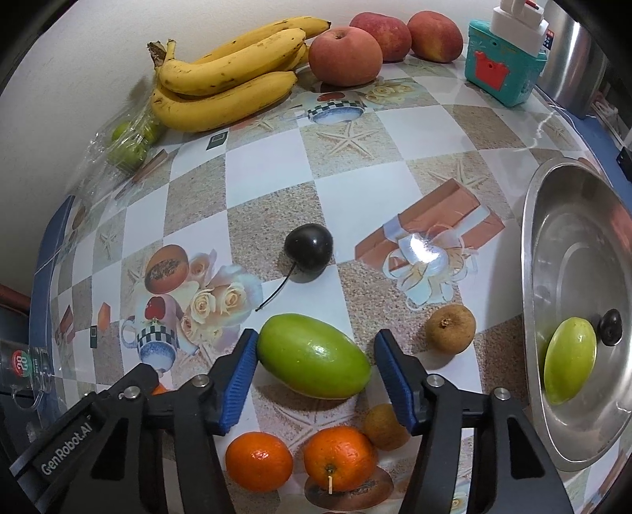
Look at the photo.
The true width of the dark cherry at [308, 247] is 2.6 centimeters.
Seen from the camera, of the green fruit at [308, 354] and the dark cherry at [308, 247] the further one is the dark cherry.
